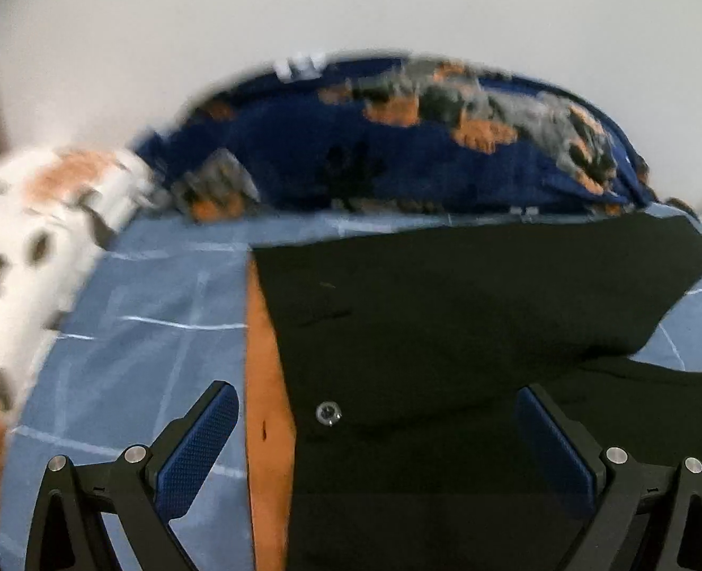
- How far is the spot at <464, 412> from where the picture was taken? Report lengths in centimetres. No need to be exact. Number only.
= 19
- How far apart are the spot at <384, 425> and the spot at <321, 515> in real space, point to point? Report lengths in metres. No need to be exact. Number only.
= 0.07
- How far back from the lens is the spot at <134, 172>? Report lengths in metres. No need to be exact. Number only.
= 0.40
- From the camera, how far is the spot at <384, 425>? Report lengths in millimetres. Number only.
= 187
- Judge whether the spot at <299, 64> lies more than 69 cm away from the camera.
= nope
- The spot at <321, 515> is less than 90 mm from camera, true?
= nope
